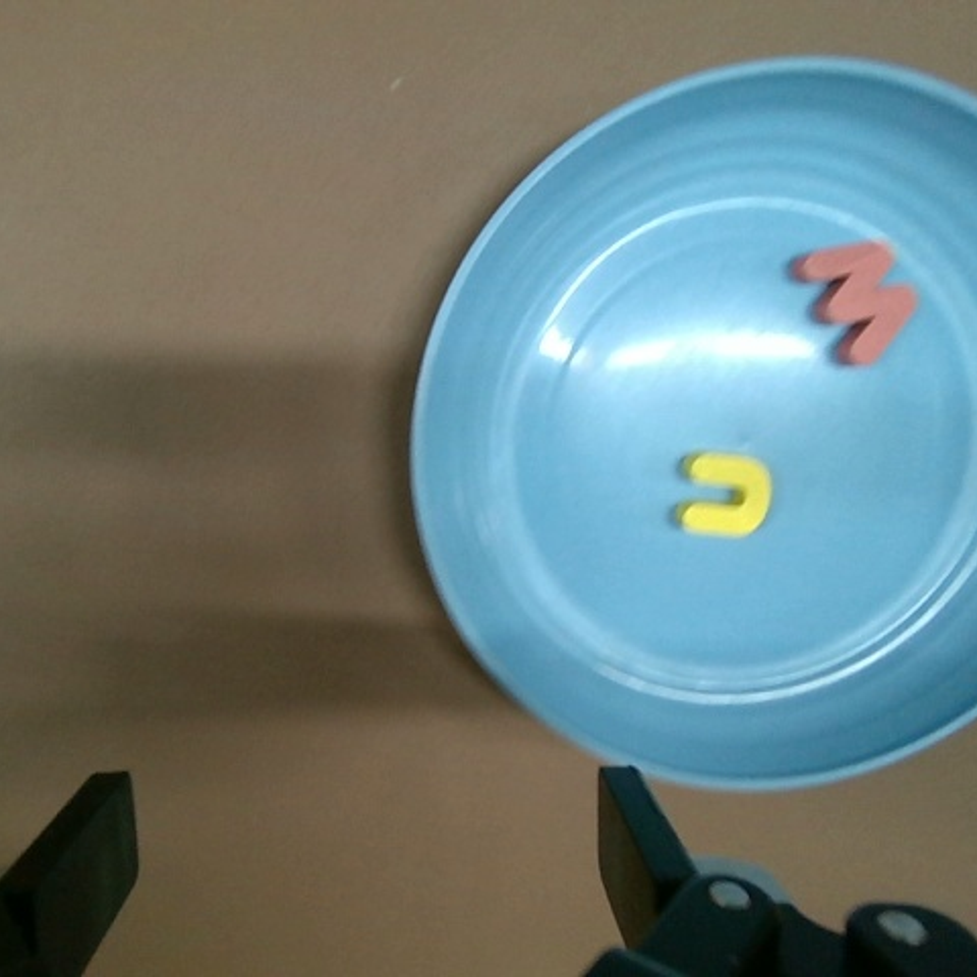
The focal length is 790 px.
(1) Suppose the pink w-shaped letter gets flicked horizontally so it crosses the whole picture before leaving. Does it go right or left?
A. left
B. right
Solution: A
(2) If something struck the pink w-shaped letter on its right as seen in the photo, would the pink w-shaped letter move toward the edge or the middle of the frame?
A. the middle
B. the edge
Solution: A
